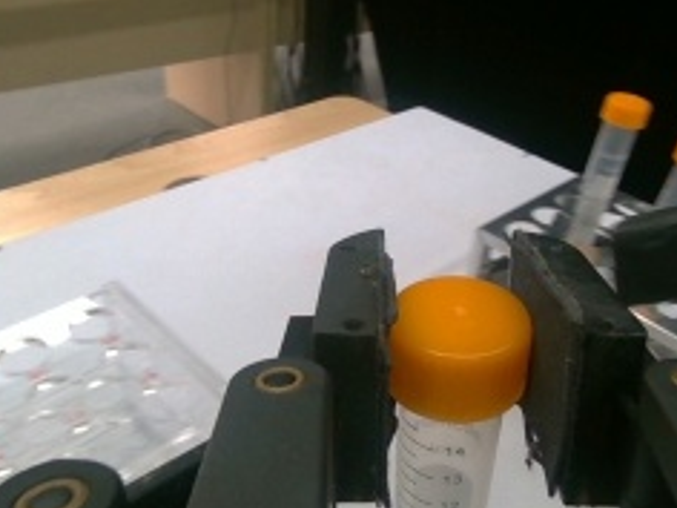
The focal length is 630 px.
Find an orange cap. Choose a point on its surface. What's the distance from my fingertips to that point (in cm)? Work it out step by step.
Where the fingertips would meet: at (436, 316), depth: about 11.4 cm
Orange cap: at (463, 328), depth: about 9.2 cm
Forward = object depth - fingertip depth = 9.2 - 11.4 = -2.2 cm
Right of the fingertips: about 0.2 cm
Down from the fingertips: about 0.0 cm
Distance = sqrt(forward^2 + right^2 + down^2) = sqrt((-2.2)^2 + 0.2^2 + 0.0^2) = 2.2 cm
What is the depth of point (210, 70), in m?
1.95
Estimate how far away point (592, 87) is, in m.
1.13
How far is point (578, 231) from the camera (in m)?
0.31
